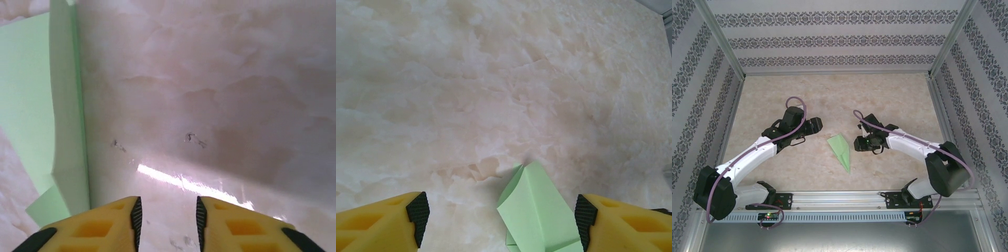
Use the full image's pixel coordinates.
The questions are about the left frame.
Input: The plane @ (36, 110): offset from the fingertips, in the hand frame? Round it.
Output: 10 centimeters to the left, 2 centimeters up, 8 centimeters forward
